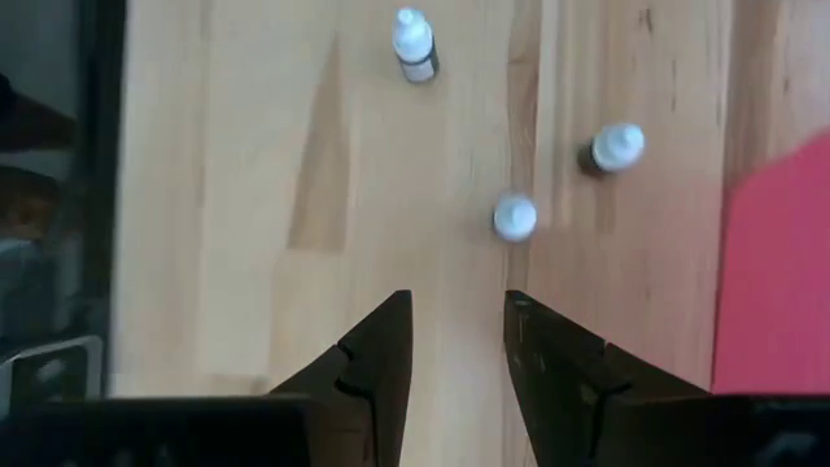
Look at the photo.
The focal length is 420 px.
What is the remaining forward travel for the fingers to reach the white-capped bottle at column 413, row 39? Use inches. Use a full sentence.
Along the gripper's pointing direction, the white-capped bottle at column 413, row 39 lies ahead of the fingertips by 3.9 in.
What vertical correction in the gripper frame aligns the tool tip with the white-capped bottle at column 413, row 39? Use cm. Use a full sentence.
The up/down offset of the white-capped bottle at column 413, row 39 from the tool axis, in the gripper's own frame, is 7.1 cm up.
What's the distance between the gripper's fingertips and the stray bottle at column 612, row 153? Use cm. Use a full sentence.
The stray bottle at column 612, row 153 sits 10.2 cm from the gripper's fingertips.
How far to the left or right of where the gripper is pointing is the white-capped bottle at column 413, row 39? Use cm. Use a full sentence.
The left/right gap between the gripper fingers and the white-capped bottle at column 413, row 39 measures 1.5 cm left.
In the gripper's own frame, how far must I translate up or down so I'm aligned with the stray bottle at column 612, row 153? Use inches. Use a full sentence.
The gripper's vertical error to the stray bottle at column 612, row 153, expressed in its own frame, is 1.1 in up.
